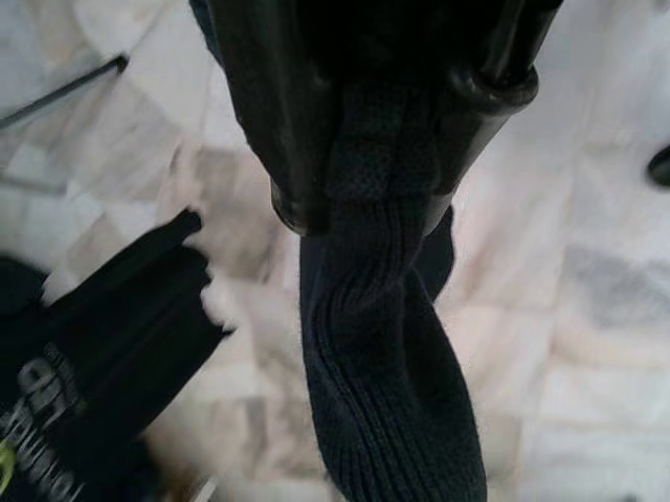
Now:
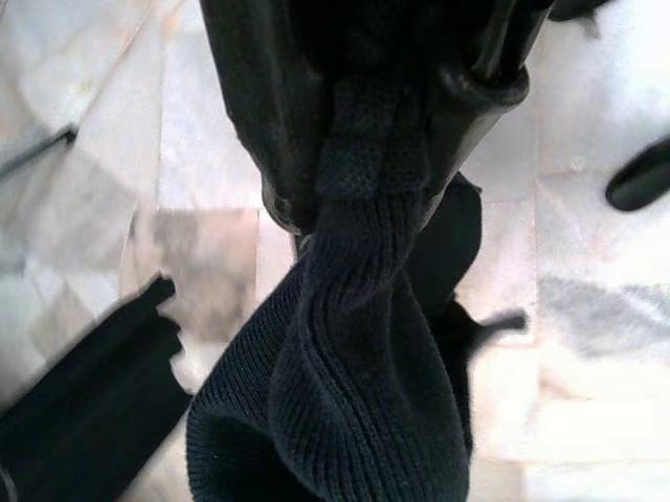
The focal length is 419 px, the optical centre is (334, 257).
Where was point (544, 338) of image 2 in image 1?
[562, 304]
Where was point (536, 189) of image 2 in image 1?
[578, 160]
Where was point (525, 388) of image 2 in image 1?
[536, 350]
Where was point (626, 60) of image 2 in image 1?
out of view
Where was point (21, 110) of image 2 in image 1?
[73, 33]
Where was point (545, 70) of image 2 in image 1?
[609, 37]
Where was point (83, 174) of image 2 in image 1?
[130, 103]
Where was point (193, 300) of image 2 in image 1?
[226, 238]
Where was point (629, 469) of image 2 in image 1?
[623, 434]
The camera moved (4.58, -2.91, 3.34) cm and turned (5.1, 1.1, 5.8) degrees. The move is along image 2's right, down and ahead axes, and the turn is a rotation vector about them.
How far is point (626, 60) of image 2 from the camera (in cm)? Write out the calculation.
Same point in image 1: out of view, so can't triangulate
Depth ≈ 55.4 cm
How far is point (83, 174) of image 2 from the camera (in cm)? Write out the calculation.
Same point in image 1: (130, 103)
Lens distortion: small
Corrected for the turn = (130, 103) rotated by (-5.1, -1.1, -5.8) degrees = (113, 164)
Parallax in x = 113 - 83 = 30 px
Pixels from centre = 113 - 334 = -221 px
Depth = (focal length × move right - pixels from centre × move ahead) / parallax = (419 × 4.58 - (-221) × 3.34) / 30 = (1919.02 - (-738.14)) / 30 = 2657.16 / 30 = 88.6 cm
